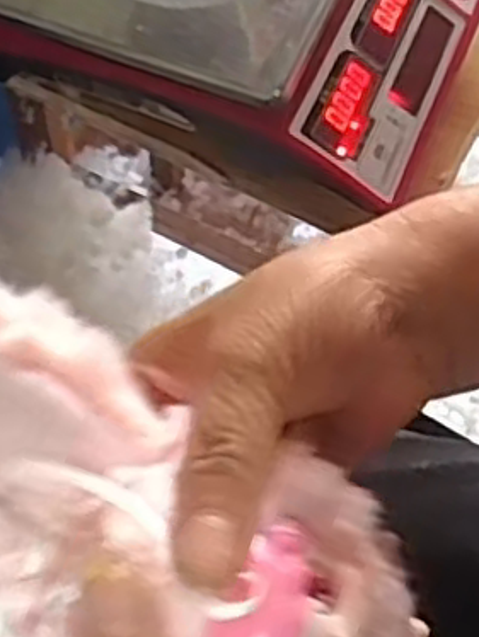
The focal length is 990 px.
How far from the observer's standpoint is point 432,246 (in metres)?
0.29

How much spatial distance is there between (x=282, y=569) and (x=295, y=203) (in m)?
0.41

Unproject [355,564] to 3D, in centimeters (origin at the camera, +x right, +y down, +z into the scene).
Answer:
(2.9, 6.3, 26.8)

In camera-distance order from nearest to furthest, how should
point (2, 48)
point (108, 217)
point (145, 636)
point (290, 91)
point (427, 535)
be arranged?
1. point (145, 636)
2. point (427, 535)
3. point (290, 91)
4. point (2, 48)
5. point (108, 217)

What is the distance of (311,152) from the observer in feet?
1.92

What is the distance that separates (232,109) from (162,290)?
0.24m

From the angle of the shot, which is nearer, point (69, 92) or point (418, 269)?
point (418, 269)

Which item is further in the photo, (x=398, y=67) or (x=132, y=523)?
(x=398, y=67)

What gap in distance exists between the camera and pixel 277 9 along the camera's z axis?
575 millimetres

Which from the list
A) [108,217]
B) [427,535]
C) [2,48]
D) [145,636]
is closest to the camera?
[145,636]

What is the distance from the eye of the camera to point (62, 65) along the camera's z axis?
0.60 m

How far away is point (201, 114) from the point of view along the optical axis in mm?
589

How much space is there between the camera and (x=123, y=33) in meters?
0.57

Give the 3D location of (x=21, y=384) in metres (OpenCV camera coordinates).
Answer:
(-0.058, 0.017, 0.262)

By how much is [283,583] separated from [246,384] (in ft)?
0.16

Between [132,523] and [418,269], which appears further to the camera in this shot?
[418,269]

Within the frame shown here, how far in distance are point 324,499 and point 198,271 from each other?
558 millimetres

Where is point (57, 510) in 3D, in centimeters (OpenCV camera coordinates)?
(-4.5, 4.7, 24.8)

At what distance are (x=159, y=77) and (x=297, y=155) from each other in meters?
0.09

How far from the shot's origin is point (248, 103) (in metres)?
0.56

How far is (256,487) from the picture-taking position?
0.802 feet

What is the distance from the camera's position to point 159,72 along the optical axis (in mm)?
569

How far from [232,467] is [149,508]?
0.02m
